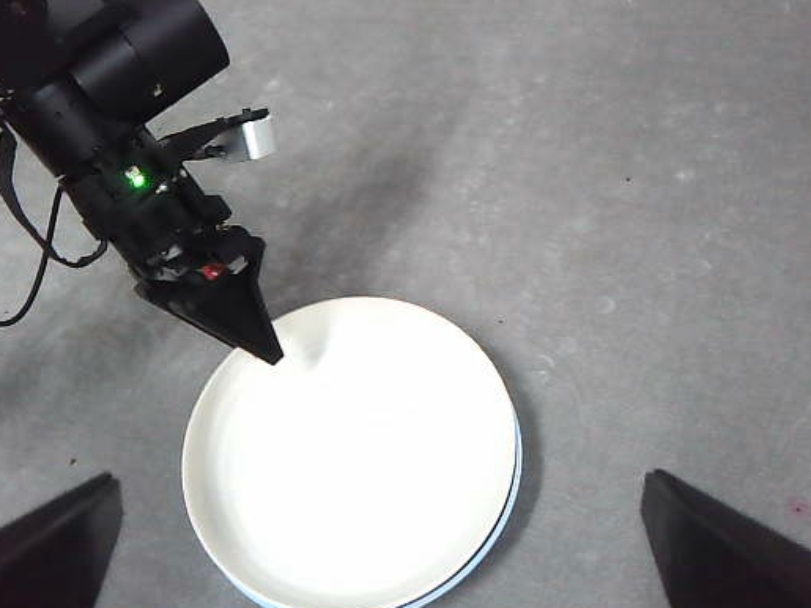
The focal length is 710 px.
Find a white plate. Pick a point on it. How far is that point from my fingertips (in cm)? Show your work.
Where the fingertips would meet: at (386, 494), depth ≈ 12.3 cm
White plate: at (348, 468), depth ≈ 45.0 cm
Forward = object depth - fingertip depth = 45.0 - 12.3 = 32.7 cm
Right of the fingertips ≈ -2.1 cm
Down from the fingertips ≈ 6.2 cm
Distance = √(forward² + right² + down²) = √(32.7² + (-2.1)² + 6.2²) = 33.3 cm
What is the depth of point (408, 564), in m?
0.407
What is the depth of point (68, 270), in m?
0.613
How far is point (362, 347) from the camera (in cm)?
48.5
